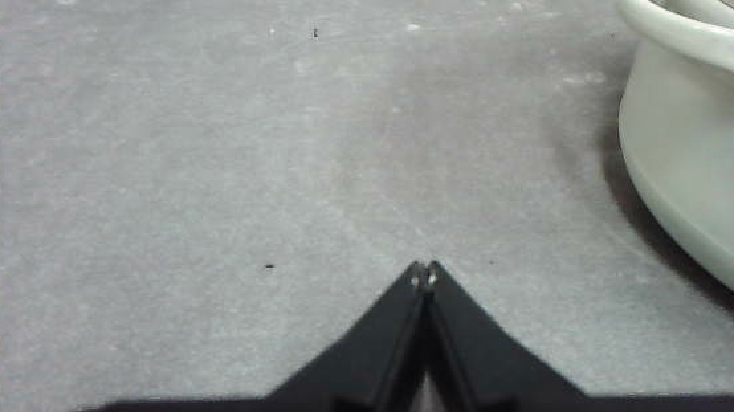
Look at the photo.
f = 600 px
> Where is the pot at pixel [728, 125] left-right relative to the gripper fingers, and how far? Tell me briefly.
Roughly 11.0 cm right for the pot.
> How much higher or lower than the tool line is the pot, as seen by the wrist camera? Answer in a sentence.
That's 0.7 cm up, gripper frame.
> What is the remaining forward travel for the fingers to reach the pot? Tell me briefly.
Roughly 9.5 cm.
